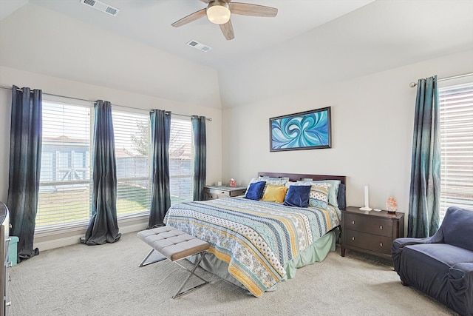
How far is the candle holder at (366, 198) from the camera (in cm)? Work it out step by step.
Edges: (367, 185), (362, 210)
Actual size ≈ 37.1 cm
Size in the image = √((367 - 362)² + (210 - 185)²) = 25 px
Focal length ≈ 240 px
Depth = focal length × actual size / size in the image = 240 × 37.1 / 25 = 356.2 cm
